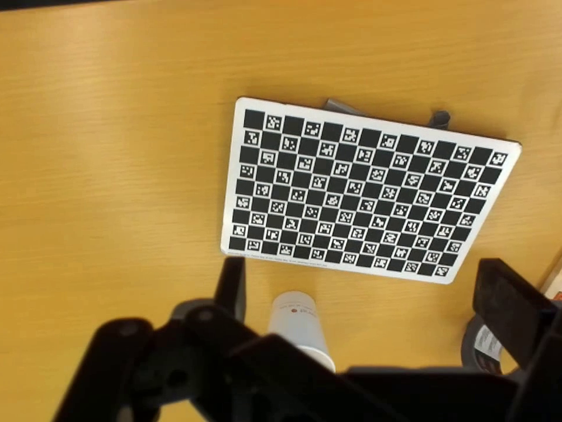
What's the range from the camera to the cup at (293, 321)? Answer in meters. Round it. ~0.51 m
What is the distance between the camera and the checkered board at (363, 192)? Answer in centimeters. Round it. ~48 cm
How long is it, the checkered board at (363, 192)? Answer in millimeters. ~297 mm
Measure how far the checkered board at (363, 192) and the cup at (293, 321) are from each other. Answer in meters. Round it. ~0.17 m
